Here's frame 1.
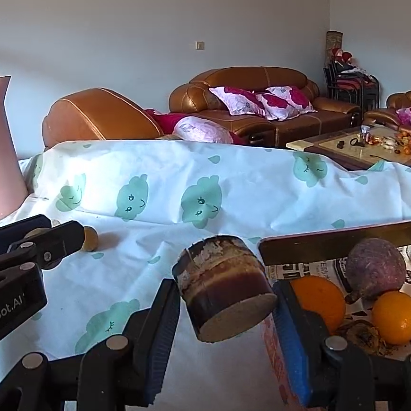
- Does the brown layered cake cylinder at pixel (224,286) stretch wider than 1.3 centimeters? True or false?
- True
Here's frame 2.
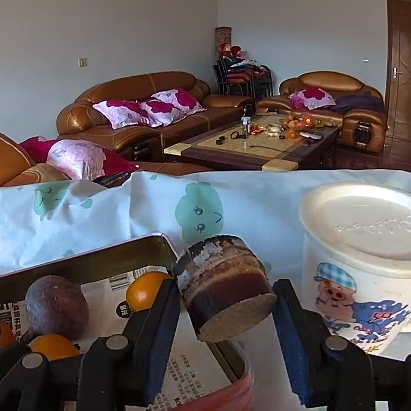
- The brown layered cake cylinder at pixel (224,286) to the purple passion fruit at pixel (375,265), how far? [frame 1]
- About 14.0 centimeters
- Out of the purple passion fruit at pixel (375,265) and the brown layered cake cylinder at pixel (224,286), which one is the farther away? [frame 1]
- The purple passion fruit
